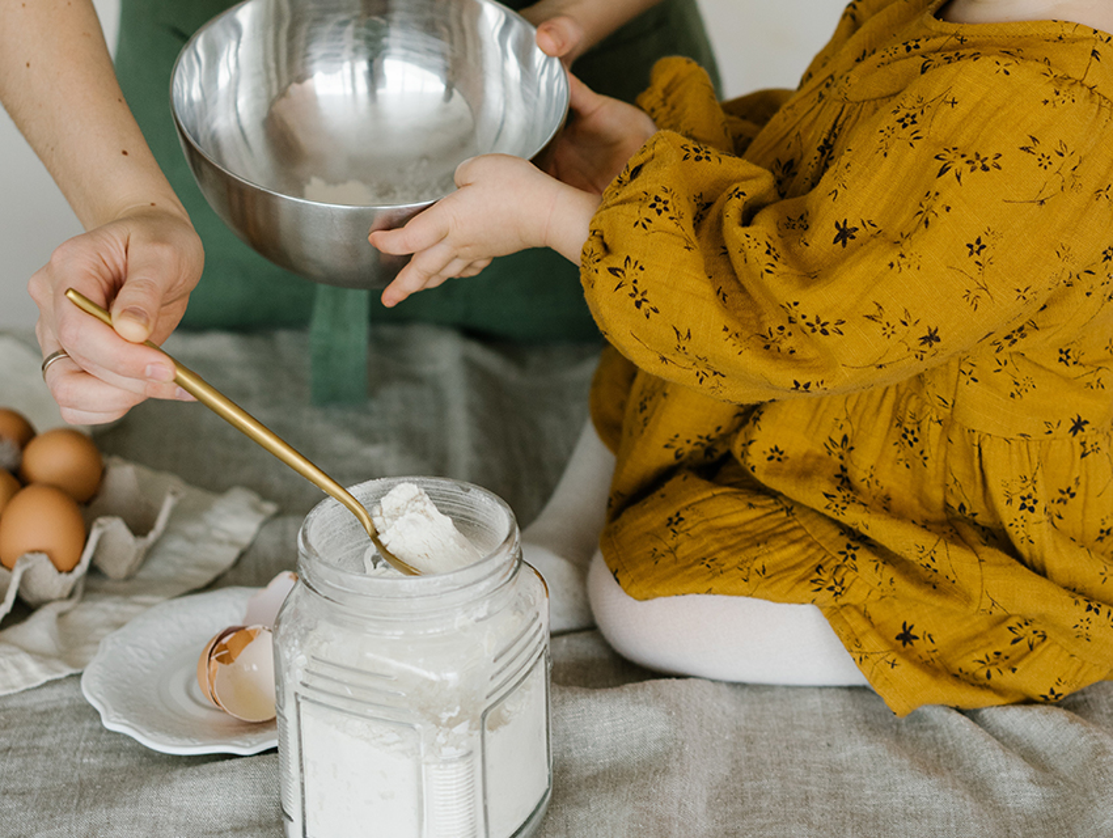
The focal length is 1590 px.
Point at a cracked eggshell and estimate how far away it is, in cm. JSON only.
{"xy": [240, 672], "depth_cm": 70.8}
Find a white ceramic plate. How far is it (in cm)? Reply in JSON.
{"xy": [168, 680], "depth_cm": 74.8}
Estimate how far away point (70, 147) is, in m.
0.783
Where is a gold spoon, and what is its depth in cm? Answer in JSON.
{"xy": [257, 435], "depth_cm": 61.5}
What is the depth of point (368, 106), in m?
0.870
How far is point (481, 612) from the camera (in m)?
0.612
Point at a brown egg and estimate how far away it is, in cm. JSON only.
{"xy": [64, 462], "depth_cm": 86.1}
